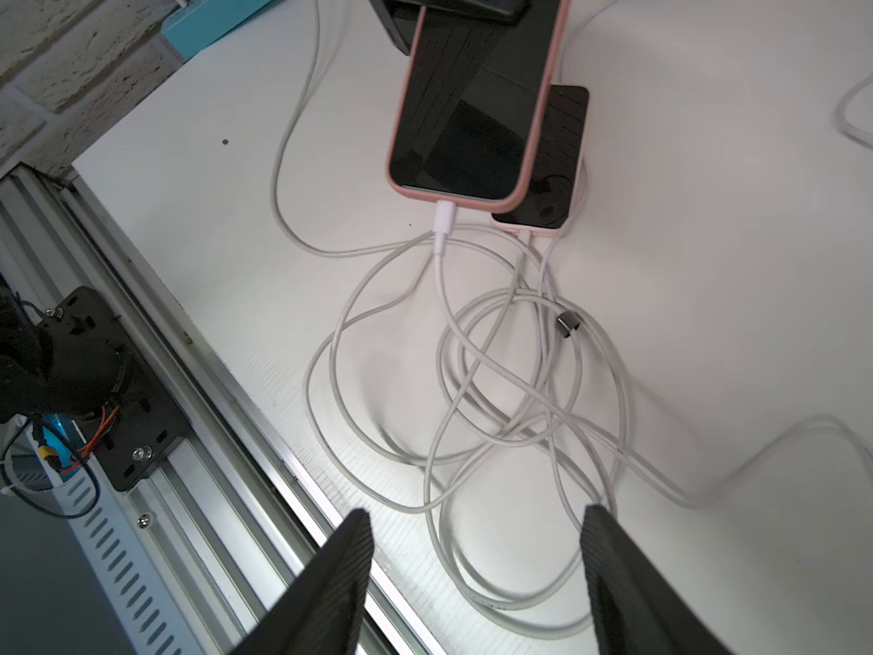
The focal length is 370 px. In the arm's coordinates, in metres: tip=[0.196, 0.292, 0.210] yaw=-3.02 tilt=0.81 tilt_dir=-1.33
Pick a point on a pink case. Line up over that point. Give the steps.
Pink case: pixel (472, 108)
Where the gripper would land: (514, 484)
Error right in the image ~ -0.009 m
Error up in the image ~ 0.161 m
Image right, in the arm's axes = (cos(yaw), sin(yaw)) = (cos(-3.02), sin(-3.02)) = (-0.993, -0.121)
Image up, in the arm's axes = (-sin(yaw), cos(yaw)) = (0.121, -0.993)
Move = error right * image right + error up * image up = -0.009 * (-0.993, -0.121) + 0.161 * (0.121, -0.993) = (0.028, -0.159) m
Goal = tip + move = (0.196, 0.292) + (0.028, -0.159) = (0.224, 0.133) m
Distance to move = sqrt(0.028**2 + (-0.159)**2) = 0.161 m
Lined up before the move (within 0.02 m)? 0.161 >= 0.02, so no
